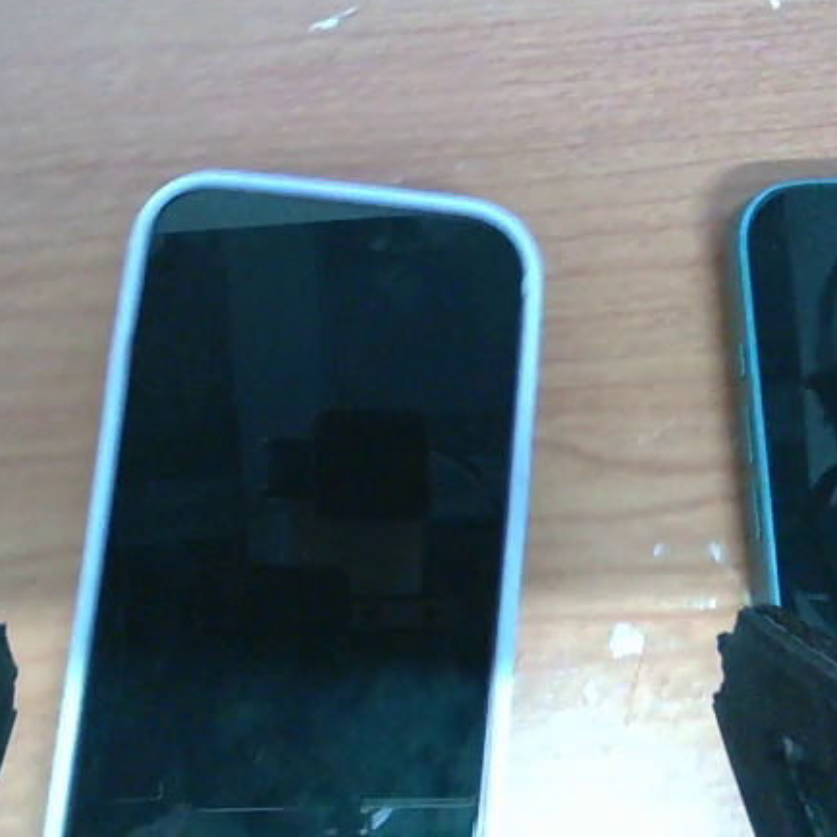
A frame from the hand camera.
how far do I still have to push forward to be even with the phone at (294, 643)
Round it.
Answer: Approximately 3 cm.
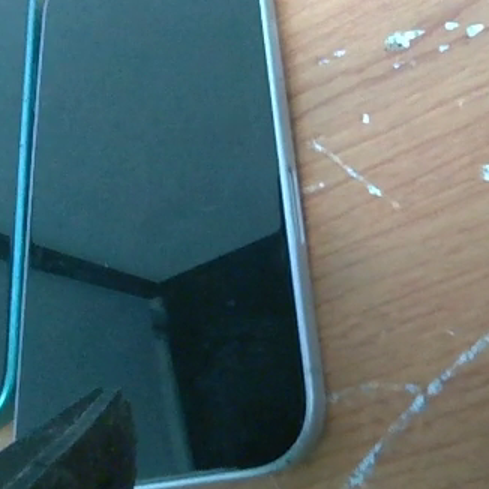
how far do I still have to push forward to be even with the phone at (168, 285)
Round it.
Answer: Approximately 4 cm.
